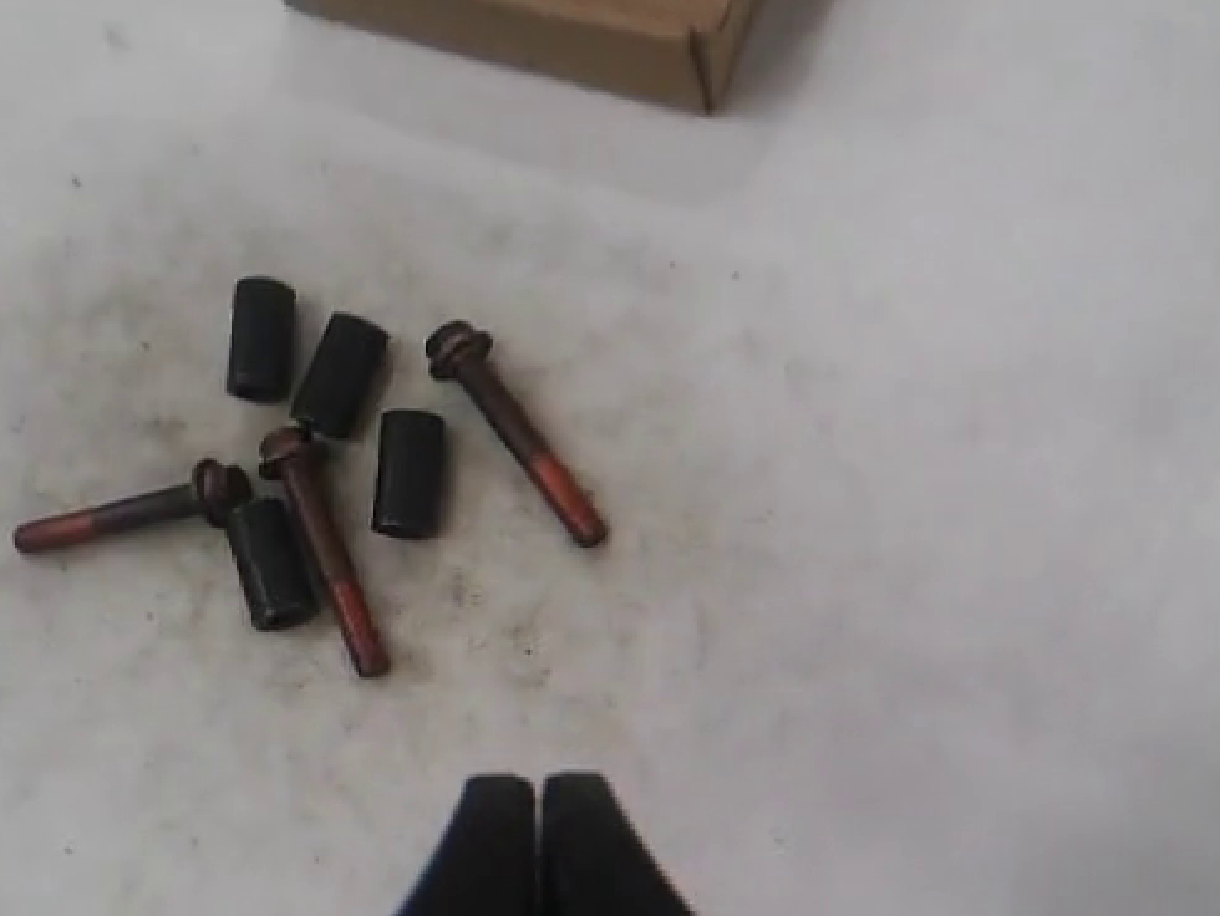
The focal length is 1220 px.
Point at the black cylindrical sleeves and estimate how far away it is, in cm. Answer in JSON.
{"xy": [407, 469], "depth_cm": 33.1}
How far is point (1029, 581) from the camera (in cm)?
30.0
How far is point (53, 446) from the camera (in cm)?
37.6
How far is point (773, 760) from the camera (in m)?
0.303
